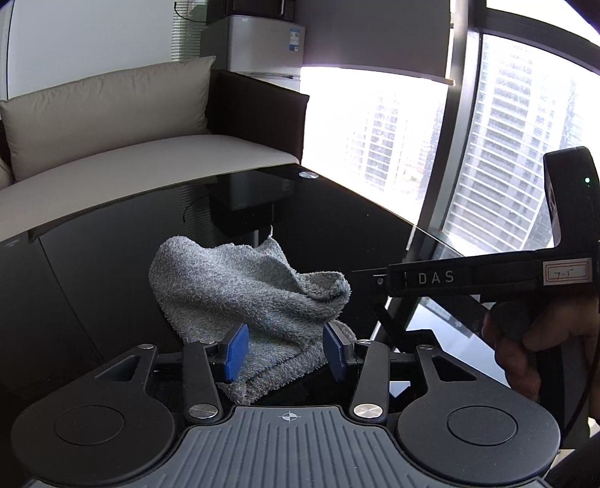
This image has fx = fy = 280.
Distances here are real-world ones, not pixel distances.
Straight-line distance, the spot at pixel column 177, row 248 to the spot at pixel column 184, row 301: 0.05 m.
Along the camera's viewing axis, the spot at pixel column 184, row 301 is 0.21 m out.
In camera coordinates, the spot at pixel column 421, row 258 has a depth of 0.32 m.
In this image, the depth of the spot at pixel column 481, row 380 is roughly 0.06 m.
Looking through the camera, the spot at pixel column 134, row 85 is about 0.80 m away.
